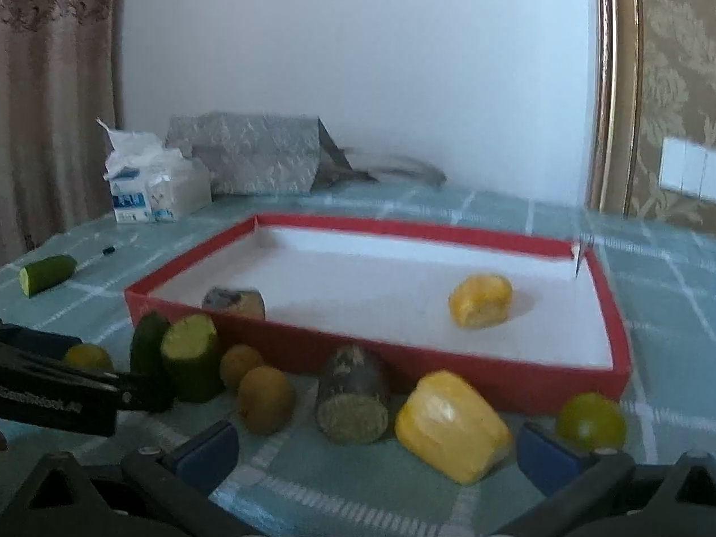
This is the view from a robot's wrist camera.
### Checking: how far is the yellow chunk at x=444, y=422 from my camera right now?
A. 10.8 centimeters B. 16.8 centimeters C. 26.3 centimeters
B

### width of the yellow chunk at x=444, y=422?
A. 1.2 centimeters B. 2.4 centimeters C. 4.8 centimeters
C

